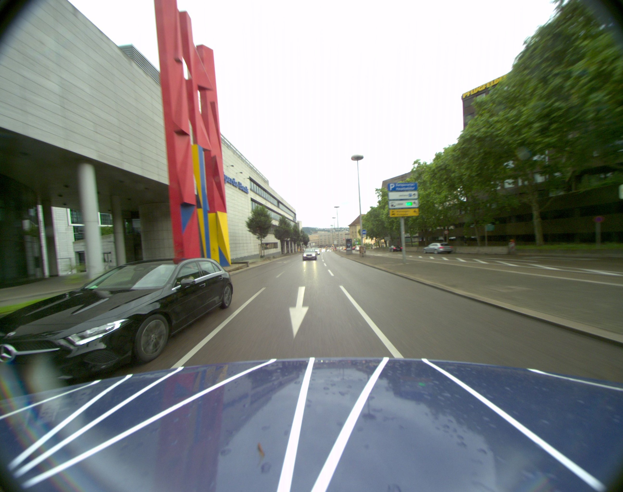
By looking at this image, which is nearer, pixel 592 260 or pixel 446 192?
pixel 592 260

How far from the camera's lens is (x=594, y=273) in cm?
884

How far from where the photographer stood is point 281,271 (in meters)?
15.9

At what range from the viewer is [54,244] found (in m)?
21.2

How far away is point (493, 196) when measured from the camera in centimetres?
2749

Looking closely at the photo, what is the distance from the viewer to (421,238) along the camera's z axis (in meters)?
73.3

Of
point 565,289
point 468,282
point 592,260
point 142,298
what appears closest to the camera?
point 142,298

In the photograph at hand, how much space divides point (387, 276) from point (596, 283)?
6609mm

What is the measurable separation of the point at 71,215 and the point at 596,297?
9823 cm

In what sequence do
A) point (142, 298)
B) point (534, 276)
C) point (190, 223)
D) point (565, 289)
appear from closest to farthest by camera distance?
point (142, 298)
point (565, 289)
point (534, 276)
point (190, 223)

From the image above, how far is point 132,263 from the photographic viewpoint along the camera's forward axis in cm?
2873

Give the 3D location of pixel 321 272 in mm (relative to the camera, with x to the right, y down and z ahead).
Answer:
(583, 1512, 14078)

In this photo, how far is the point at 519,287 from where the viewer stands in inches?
254

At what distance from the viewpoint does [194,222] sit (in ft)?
40.6

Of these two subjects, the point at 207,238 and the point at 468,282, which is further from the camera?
the point at 207,238

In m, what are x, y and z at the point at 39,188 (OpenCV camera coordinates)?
(-20.86, -4.56, 16.70)

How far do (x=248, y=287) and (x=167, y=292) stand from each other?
17.4 feet

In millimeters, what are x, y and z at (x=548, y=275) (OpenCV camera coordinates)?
(9213, 1075, 8562)

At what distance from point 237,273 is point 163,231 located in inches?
636

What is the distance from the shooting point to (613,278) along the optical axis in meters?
7.59

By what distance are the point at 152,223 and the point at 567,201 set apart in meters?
45.2

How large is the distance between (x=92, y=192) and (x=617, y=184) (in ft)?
132

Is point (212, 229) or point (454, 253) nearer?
point (212, 229)
